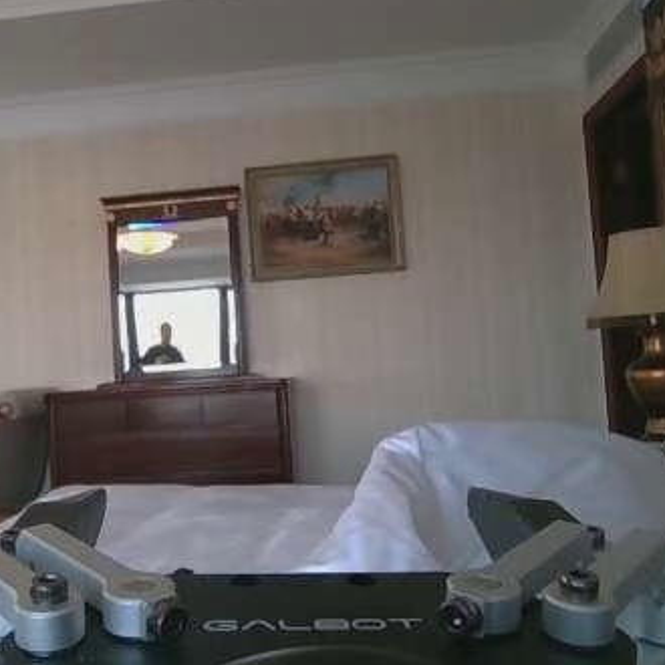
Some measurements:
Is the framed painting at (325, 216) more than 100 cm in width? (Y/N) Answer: N
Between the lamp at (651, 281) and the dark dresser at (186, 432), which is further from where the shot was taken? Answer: I think the dark dresser.
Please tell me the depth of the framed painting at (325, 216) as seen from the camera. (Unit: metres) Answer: 4.05 m, roughly.
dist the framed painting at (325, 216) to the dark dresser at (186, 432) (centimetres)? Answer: Somewhere around 131 cm.
